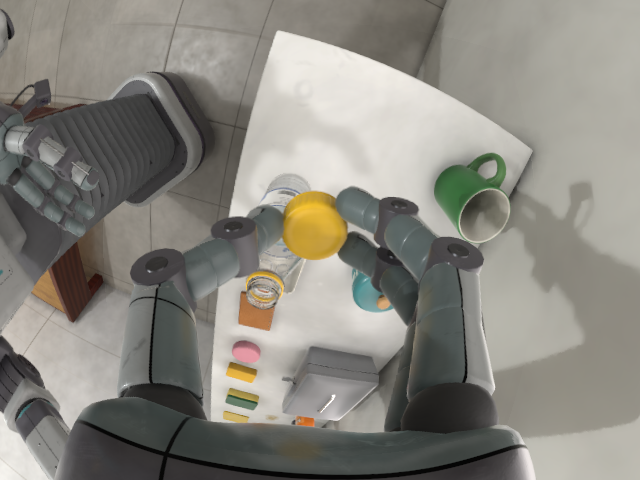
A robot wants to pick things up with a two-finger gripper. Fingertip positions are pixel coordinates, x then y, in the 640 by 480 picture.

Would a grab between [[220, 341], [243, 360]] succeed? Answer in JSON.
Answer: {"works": false, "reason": "misses"}

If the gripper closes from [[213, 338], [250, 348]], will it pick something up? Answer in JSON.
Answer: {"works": false, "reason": "finger_hits_object"}

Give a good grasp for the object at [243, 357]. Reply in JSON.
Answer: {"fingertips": [[228, 343], [265, 353]]}

